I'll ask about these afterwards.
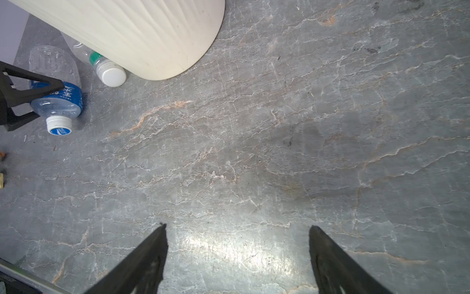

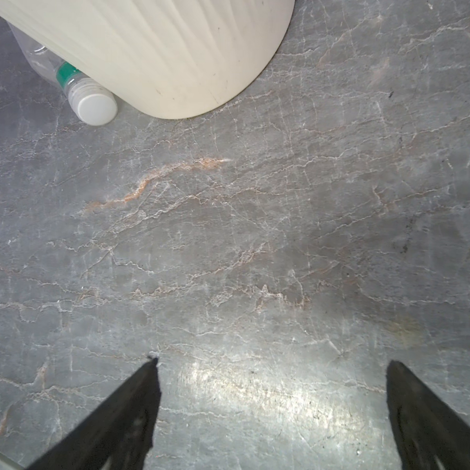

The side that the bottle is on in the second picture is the left.
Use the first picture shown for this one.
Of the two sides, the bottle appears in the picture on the left.
